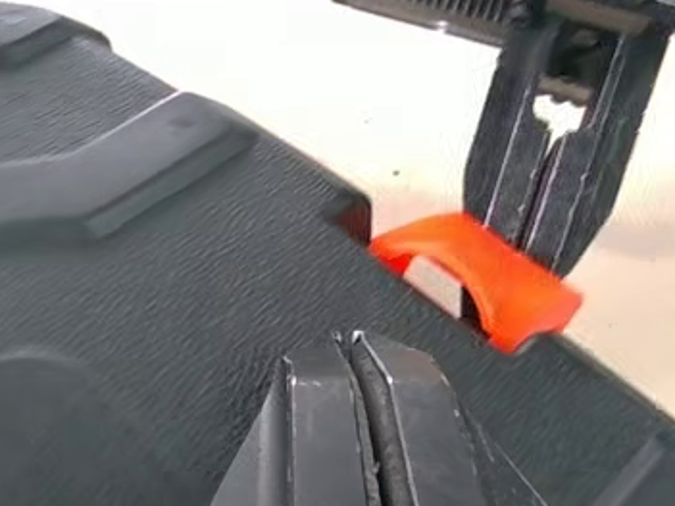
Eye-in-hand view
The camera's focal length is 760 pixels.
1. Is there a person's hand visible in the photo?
No, there isn't one.
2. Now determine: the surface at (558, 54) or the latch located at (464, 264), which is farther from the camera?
the surface at (558, 54)
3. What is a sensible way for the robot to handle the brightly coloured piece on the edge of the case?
Grip it gently by its free edge and pull it slowly, without forcing it.
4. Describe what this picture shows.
Dark gripper fingers are seen near a textured black plastic case with a bright orange latch on its edge, against a pale surface.
